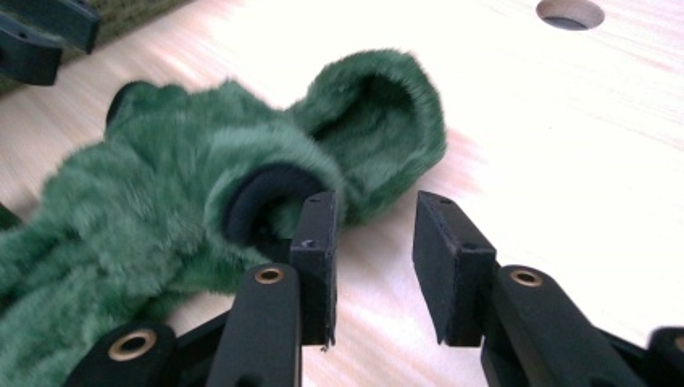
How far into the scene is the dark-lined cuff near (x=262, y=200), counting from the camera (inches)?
4.8 inches

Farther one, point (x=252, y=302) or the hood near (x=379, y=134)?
the hood near (x=379, y=134)

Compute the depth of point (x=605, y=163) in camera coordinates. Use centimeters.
19.6 centimeters

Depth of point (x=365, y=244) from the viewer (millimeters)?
182 millimeters

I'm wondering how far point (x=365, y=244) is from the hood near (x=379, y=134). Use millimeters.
61 millimeters

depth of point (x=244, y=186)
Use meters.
0.120 meters

